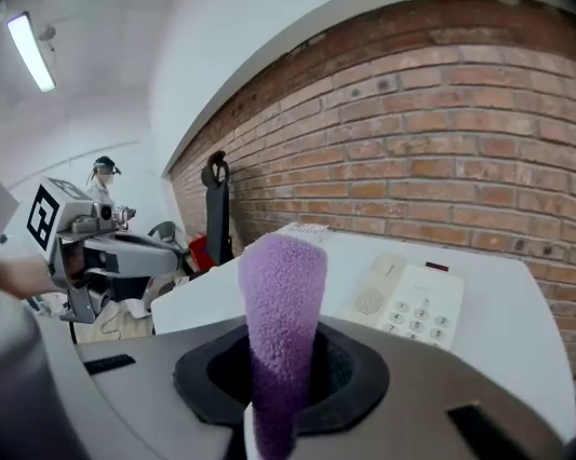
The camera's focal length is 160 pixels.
> In this image, which is closer: the spot at pixel 267,158 or the spot at pixel 179,188?
the spot at pixel 267,158
> how far away is the spot at pixel 269,151 from the camera in this shot
0.694 meters
> How far from the camera would you say the spot at pixel 189,319 is?
0.283 meters
> Need the closer of the spot at pixel 159,311 and the spot at pixel 280,329 to the camera.
the spot at pixel 280,329
> How far from the camera would you say the spot at pixel 269,208 is?
0.828 meters
> How far apart, point to point, are the spot at pixel 269,151 and the spot at pixel 179,188?
2.001 meters
> Could you work out the distance between the spot at pixel 280,329 and the spot at pixel 269,208?
0.787 meters
